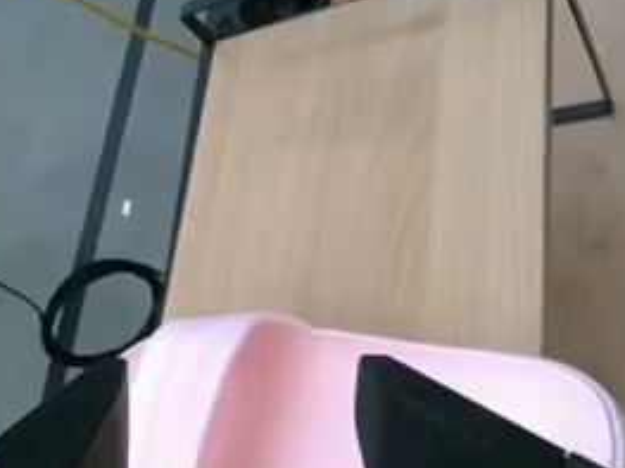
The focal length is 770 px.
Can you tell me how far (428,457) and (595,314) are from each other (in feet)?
1.339

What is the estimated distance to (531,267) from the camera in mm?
339

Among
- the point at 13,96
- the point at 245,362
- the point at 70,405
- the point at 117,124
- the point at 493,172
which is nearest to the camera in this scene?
the point at 70,405

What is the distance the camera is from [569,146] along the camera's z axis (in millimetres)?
517

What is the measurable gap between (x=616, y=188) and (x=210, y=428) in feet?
1.008

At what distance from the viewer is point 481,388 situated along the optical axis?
0.972 feet

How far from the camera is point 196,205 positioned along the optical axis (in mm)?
445

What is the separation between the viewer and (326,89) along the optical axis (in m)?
0.433

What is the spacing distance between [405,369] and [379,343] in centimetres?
22.5

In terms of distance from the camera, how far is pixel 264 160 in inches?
17.09

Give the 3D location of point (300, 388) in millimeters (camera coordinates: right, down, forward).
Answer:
(-6, 64, 322)

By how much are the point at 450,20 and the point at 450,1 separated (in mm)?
12

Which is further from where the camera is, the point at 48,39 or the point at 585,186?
the point at 48,39

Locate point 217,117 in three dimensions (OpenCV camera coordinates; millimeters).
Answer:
(-59, -70, 466)

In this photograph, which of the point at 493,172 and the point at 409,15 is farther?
the point at 409,15

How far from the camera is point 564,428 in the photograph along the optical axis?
10.81 inches

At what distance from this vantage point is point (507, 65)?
1.258 feet

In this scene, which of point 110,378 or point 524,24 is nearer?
point 110,378

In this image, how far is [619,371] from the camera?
448mm

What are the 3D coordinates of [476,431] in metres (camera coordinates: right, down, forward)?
(0.016, 0.020, 0.083)

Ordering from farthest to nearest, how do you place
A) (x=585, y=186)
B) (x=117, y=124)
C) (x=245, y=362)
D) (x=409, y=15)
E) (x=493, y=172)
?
(x=117, y=124) → (x=585, y=186) → (x=409, y=15) → (x=493, y=172) → (x=245, y=362)

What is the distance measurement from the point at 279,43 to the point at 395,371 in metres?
0.387

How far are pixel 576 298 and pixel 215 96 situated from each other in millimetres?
241
